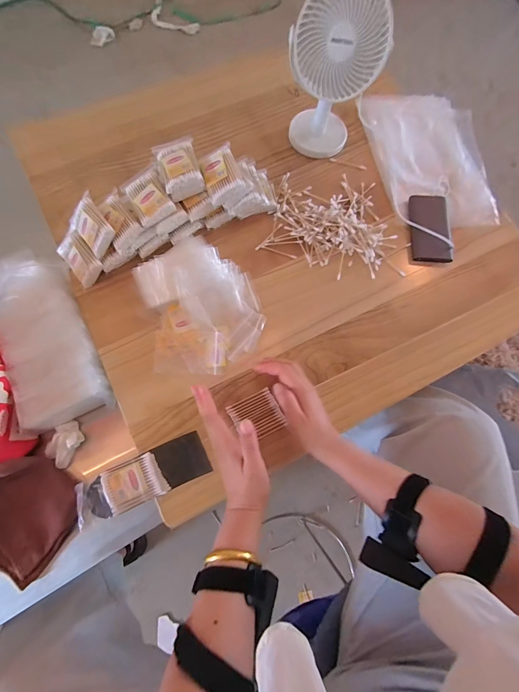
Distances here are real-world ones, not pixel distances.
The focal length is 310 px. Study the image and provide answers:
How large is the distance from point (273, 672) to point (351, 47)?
719 mm

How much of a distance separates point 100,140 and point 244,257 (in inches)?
13.12

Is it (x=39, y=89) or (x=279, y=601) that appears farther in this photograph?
(x=39, y=89)

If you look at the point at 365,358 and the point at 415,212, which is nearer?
the point at 365,358

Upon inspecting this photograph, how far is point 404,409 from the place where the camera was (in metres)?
0.522

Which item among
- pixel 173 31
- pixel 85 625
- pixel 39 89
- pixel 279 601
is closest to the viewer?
pixel 85 625

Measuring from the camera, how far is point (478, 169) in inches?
23.79

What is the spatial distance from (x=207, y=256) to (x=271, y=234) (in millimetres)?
134

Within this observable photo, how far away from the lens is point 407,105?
646mm

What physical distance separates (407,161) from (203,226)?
0.433 metres

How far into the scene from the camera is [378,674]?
339mm

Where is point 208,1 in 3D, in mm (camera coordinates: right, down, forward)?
(-247, -1664, 1493)

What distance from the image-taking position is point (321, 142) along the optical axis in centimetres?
61.1

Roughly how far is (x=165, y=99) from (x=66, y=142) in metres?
0.191

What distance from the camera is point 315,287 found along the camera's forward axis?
52.4 centimetres

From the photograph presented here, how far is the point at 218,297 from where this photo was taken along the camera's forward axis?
490 millimetres

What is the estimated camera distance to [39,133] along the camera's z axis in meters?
0.520

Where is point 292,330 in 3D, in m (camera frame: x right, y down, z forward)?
(0.053, -0.024, 0.501)

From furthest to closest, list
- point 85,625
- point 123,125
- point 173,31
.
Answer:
1. point 173,31
2. point 123,125
3. point 85,625

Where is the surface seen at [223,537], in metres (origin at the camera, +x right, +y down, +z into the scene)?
(-0.040, 0.210, 0.339)

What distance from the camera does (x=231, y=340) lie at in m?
0.492

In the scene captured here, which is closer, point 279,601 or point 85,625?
point 85,625

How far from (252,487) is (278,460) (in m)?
0.100
